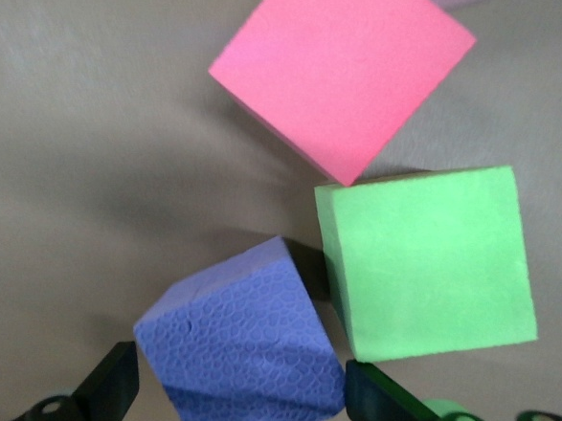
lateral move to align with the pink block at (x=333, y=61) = 2.9 centimetres to the right.
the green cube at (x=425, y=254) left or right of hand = Right.
